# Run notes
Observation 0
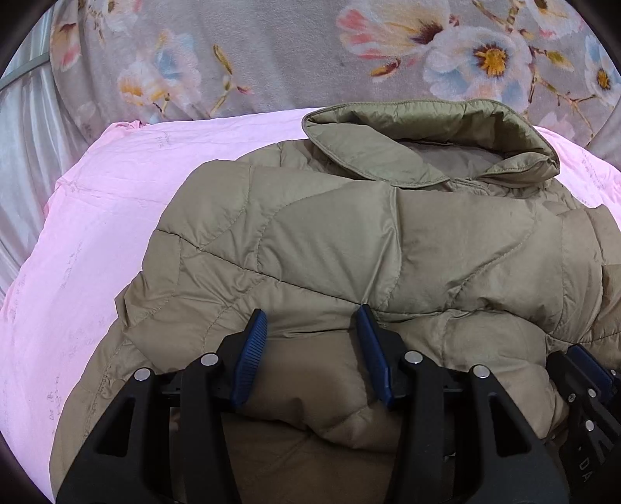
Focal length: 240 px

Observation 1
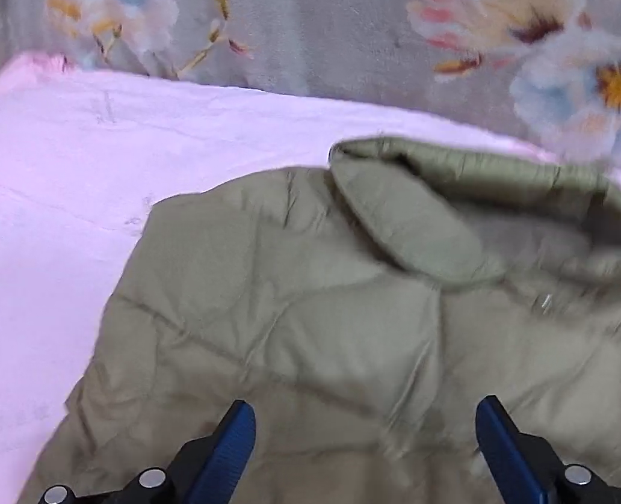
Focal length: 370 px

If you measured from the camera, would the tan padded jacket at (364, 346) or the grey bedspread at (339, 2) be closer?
Looks like the tan padded jacket.
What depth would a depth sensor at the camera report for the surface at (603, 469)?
127 millimeters from the camera.
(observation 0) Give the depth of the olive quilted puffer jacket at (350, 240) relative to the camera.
126 millimeters or so.
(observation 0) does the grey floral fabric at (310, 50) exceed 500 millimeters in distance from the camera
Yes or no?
no
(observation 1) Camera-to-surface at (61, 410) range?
Somewhere near 169 millimeters.
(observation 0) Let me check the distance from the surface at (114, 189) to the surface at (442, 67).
That's roughly 567 millimeters.
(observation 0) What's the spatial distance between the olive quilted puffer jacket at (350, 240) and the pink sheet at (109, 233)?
Estimated: 304 millimeters.
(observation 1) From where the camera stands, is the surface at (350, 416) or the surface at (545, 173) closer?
The surface at (350, 416), I think.
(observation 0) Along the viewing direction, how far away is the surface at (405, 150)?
Somewhere near 171 millimeters.
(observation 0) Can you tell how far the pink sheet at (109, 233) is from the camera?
Looks like 231 millimeters.
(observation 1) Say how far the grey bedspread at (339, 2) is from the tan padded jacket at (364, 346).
About 353 millimeters.
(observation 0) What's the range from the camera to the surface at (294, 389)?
It's roughly 87 millimeters from the lens.
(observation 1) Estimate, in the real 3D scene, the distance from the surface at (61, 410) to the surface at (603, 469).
approx 316 millimeters
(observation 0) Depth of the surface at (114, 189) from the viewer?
I'd say 276 millimeters.
